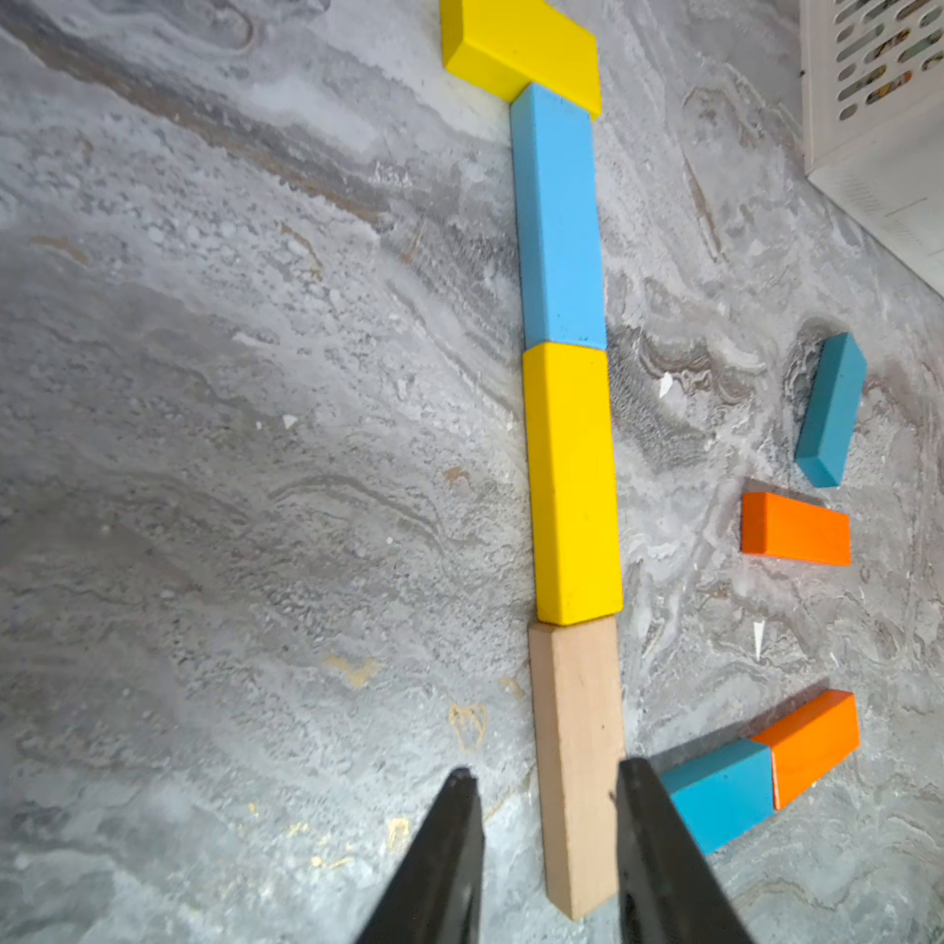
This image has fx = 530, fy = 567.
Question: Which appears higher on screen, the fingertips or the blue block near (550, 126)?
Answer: The blue block near (550, 126)

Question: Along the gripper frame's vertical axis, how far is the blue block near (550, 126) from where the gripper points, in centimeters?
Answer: up 10.9

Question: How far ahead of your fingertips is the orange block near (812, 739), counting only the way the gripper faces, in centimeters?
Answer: 12.2

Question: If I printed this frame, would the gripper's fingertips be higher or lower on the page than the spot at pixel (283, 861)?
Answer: Higher

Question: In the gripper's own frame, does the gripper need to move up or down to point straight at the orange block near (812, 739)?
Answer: down

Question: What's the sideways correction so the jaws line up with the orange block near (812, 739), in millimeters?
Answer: right 133

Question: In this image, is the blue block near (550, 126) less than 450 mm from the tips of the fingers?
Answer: Yes

